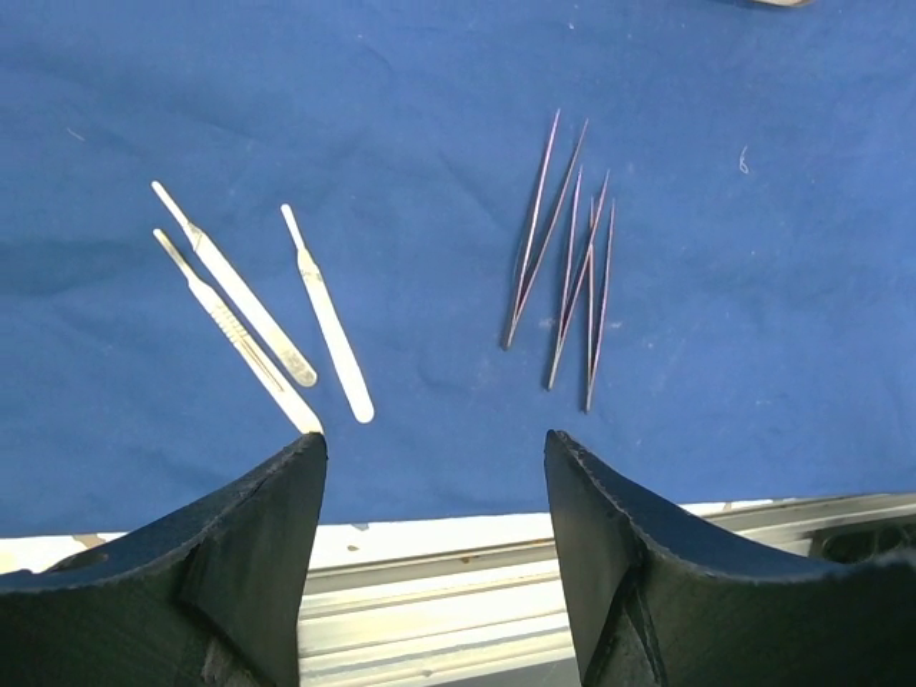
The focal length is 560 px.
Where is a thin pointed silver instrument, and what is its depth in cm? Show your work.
Pixel: (223, 272)
Edges: (151, 182), (312, 384)
Size in the image = √((312 − 151)² + (384 − 182)²) = 258 px
Physical size ≈ 12.6 cm
Depth = focal length × physical size ÷ size in the image = 560 × 12.6 ÷ 258 = 27.3 cm
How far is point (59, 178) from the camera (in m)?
0.25
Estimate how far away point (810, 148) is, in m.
0.35
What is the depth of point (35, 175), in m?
0.25
